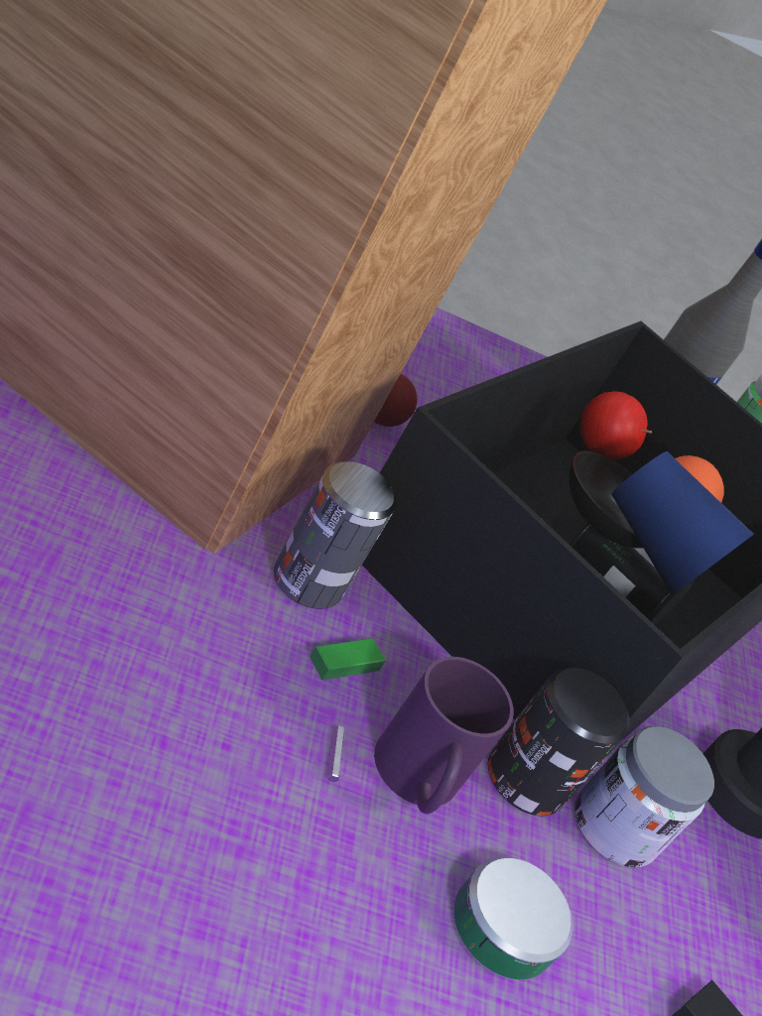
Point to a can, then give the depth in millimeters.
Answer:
[512,918], 963 millimeters

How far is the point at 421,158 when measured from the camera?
92.6 cm

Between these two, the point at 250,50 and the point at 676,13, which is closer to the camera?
the point at 250,50

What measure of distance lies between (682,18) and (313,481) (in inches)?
180.96

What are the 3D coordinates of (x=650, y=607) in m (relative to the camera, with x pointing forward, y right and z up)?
(1.278, 0.258, -0.095)

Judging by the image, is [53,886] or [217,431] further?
[217,431]

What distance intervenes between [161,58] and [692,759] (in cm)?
67.7

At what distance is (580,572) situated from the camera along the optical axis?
3.519ft

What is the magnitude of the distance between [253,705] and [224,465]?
0.199 m

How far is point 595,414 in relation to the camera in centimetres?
130.0

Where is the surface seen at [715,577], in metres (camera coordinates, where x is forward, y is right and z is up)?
(1.443, 0.362, -0.076)

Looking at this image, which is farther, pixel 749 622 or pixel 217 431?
pixel 749 622

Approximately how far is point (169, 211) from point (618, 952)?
665 millimetres

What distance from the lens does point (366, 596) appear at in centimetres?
119.4

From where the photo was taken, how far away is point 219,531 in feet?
3.731

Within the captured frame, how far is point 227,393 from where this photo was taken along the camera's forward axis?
1067 millimetres

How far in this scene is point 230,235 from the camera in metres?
1.004

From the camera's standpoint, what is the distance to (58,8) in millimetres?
1003
